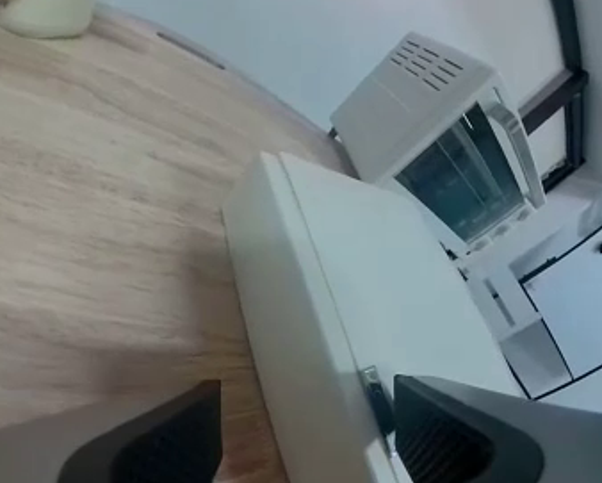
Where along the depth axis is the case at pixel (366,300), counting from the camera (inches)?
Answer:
4.7 in
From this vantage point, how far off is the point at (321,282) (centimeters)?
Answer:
11.3 cm
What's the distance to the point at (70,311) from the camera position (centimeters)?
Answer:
9.2 cm
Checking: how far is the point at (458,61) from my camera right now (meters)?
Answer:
0.315 m
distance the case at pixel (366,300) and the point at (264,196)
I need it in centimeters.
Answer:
7.0 cm
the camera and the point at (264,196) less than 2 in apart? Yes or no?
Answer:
no
